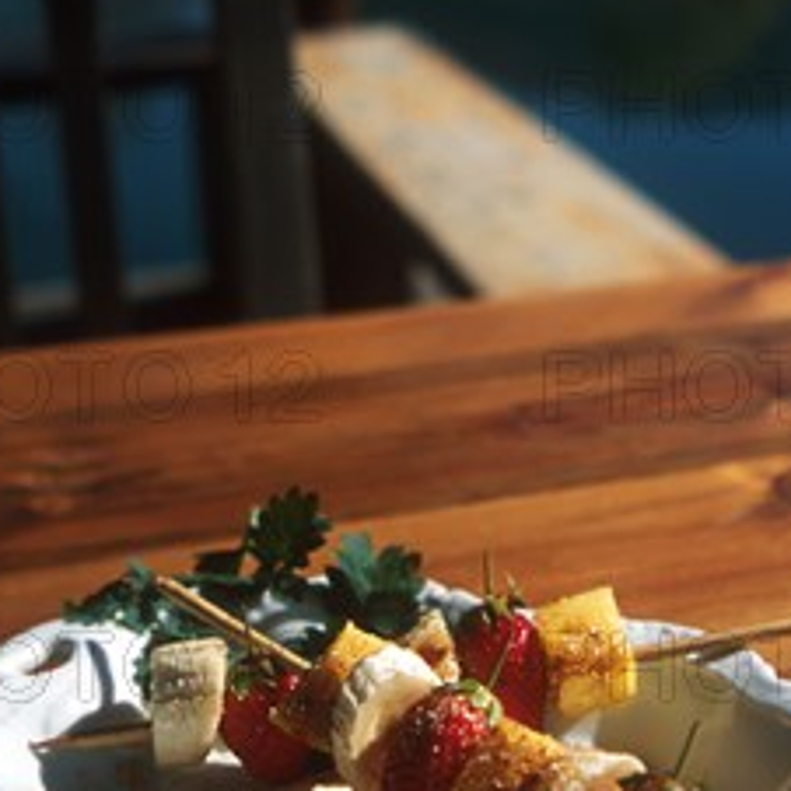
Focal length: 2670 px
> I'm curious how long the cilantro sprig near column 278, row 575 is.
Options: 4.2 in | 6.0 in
4.2 in
